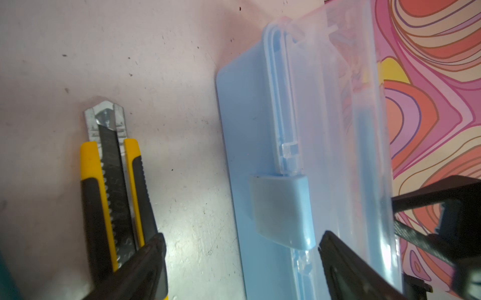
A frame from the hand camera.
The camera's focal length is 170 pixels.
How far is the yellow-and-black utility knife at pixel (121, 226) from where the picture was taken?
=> Roughly 4.0 inches
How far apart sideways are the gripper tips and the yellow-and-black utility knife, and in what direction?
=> Left: 2.9 inches
